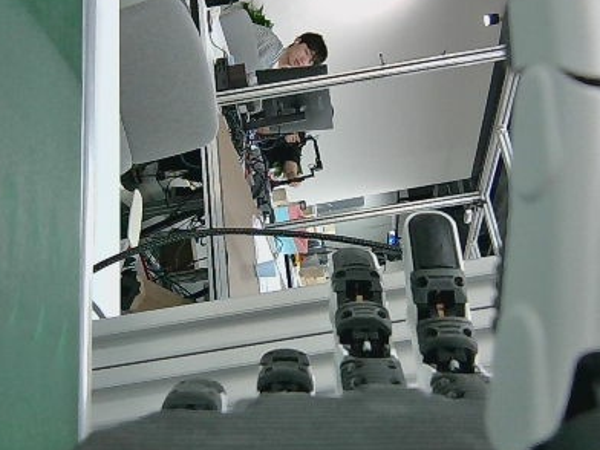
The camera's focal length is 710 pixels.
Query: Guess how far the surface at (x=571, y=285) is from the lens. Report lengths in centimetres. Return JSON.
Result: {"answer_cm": 7.1}
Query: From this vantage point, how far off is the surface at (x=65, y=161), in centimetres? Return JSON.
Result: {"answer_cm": 29.5}
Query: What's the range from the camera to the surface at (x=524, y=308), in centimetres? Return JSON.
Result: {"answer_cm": 7.5}
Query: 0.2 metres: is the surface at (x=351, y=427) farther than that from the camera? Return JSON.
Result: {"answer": false}
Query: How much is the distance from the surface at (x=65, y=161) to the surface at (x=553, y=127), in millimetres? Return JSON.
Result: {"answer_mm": 255}
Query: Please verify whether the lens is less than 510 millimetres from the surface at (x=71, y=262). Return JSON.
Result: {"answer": true}
